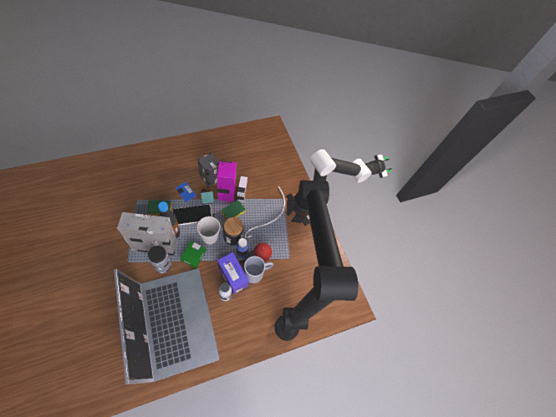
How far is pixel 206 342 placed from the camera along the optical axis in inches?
45.29

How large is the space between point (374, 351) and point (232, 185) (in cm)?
144.4

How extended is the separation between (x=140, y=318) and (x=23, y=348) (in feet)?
1.267

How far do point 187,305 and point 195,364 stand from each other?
7.61 inches

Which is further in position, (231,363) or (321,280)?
(231,363)

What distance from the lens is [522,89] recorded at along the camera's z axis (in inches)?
78.34

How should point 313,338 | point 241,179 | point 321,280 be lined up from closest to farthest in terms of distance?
point 321,280 < point 313,338 < point 241,179

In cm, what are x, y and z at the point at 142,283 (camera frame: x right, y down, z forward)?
(-49.2, 27.3, 121.0)

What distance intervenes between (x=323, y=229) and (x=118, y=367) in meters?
0.847

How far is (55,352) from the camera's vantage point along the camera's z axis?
108.4 centimetres

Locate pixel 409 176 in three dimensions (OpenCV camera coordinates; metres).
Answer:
(1.049, -0.257, 2.754)

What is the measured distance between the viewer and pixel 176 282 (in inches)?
48.39

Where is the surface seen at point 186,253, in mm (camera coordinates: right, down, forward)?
(-348, 170, 1265)

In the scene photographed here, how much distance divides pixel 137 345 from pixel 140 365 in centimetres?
5.7

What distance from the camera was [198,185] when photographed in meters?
1.444

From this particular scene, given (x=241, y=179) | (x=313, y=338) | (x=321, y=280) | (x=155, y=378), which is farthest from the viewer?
(x=241, y=179)

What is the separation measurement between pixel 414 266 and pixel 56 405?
2126mm

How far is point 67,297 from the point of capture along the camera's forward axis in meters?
1.164

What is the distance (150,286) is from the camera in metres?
1.210

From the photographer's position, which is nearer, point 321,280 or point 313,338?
point 321,280

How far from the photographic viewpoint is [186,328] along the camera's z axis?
116.2cm

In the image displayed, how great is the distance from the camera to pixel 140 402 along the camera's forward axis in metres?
1.056
